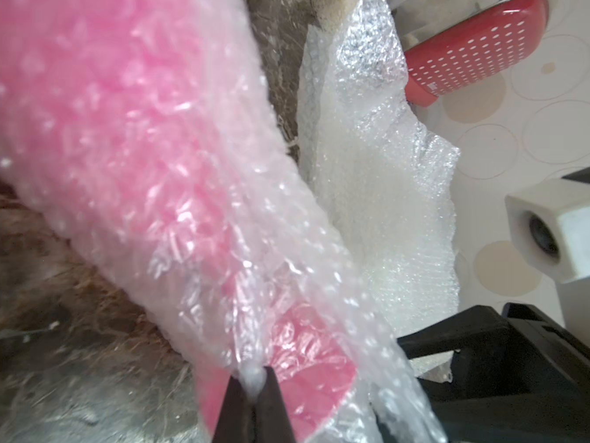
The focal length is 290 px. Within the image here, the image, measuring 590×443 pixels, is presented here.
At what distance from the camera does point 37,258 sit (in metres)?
0.102

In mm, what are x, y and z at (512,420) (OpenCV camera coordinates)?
(82, 72, 129)

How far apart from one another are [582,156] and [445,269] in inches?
13.68

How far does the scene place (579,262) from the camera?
0.133 meters

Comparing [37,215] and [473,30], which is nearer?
[37,215]

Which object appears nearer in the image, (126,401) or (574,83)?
(126,401)

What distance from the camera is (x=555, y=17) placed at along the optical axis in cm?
59.5

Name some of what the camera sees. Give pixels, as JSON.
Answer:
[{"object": "pink glass", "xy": [312, 386]}]

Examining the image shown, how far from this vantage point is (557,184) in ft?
0.470

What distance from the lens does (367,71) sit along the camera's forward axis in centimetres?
27.2

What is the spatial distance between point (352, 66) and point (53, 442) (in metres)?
0.290

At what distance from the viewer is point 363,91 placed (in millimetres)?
289

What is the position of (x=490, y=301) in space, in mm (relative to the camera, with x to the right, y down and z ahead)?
(395, 154, 680)

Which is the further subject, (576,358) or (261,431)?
(576,358)

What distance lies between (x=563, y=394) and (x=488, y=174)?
613 mm

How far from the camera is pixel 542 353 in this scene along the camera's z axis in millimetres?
156

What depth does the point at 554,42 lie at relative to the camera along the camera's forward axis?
59.7cm

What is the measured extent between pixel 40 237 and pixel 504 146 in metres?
0.755
